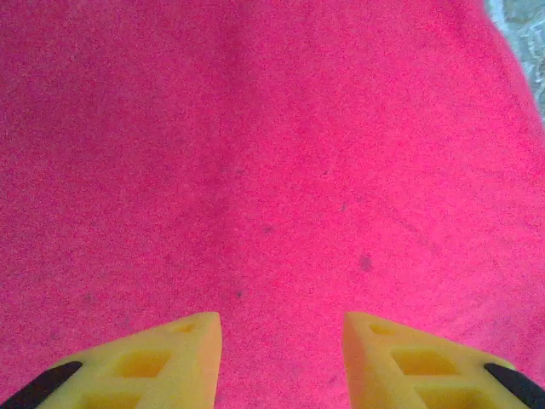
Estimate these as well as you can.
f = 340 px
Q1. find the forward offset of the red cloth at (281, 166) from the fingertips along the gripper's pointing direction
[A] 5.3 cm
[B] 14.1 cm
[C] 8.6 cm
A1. [C] 8.6 cm

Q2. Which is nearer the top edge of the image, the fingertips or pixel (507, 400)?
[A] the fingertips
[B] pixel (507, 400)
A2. [A] the fingertips

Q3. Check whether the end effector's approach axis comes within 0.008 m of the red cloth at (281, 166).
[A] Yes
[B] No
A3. [B] No

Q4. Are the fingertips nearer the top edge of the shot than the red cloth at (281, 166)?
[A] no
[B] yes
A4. [A] no

